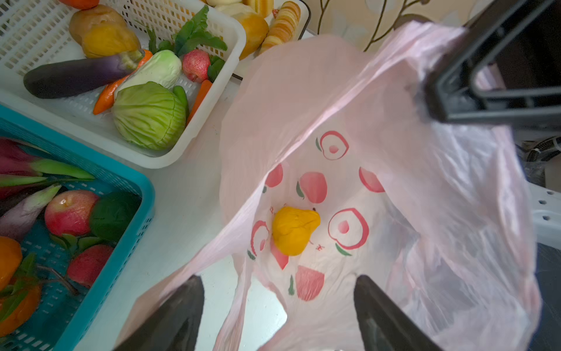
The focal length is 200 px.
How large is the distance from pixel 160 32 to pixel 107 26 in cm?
8.2

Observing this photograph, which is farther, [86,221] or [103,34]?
[103,34]

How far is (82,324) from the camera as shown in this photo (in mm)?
207

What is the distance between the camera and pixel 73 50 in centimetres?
36.0

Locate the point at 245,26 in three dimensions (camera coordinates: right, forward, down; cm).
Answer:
(-6.6, 38.1, -27.1)

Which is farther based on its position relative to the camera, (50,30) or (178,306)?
(50,30)

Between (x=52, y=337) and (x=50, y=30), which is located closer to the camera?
(x=52, y=337)

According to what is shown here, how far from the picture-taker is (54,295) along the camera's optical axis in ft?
0.913

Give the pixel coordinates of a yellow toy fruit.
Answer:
(294,230)

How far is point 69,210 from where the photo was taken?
262 mm

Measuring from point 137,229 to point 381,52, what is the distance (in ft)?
0.912

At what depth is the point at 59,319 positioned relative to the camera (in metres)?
0.274

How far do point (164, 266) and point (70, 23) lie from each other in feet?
1.389

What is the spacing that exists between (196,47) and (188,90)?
0.239 ft

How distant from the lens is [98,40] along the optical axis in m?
0.318

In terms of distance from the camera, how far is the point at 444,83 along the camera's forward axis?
64 mm

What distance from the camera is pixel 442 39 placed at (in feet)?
0.222

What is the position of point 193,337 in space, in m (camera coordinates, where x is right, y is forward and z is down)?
(-0.037, 0.084, 0.065)
